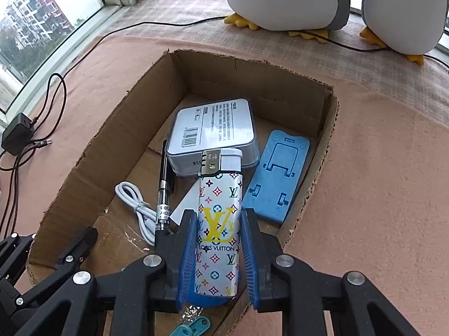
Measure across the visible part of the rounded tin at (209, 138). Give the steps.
Physical size ≈ 7.0 cm
Endpoints: (166, 145), (255, 131)
Apparent size = √((255 - 166)² + (145 - 131)²) = 90 px
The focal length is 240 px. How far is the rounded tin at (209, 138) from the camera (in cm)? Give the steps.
Distance from the camera = focal length · physical size / apparent size = 240 · 7.0 / 90 = 18.7 cm
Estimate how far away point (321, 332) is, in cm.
4.5
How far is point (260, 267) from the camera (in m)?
0.078
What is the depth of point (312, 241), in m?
0.169
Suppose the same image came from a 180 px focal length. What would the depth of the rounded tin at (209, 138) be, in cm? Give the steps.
Distance from the camera = focal length · physical size / apparent size = 180 · 7.0 / 90 = 14.0 cm
